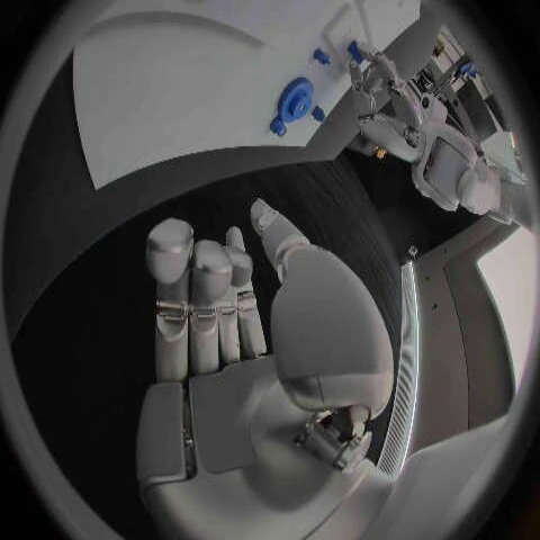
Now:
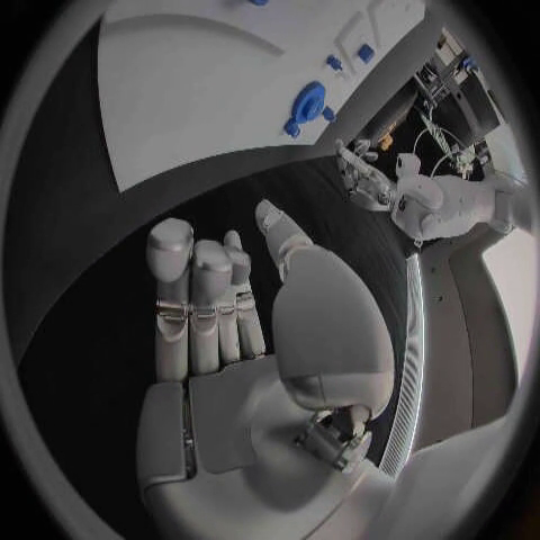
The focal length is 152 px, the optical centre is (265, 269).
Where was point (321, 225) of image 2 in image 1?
[314, 230]
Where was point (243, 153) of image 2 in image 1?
[227, 152]
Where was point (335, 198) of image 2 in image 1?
[329, 204]
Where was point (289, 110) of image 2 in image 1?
[274, 108]
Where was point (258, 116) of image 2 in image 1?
[239, 113]
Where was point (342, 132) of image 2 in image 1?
[334, 135]
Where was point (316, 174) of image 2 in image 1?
[311, 180]
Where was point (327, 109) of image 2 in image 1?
[318, 109]
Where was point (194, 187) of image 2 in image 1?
[175, 186]
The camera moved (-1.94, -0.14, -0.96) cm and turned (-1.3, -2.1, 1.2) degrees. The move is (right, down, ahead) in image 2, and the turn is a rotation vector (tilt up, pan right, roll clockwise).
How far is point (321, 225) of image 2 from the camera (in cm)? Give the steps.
In image 1: (314, 230)
Lens distortion: too large to triangulate
Depth ≈ 115.6 cm
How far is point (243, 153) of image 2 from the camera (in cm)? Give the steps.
In image 1: (227, 152)
Lens distortion: too large to triangulate
Depth ≈ 20.6 cm
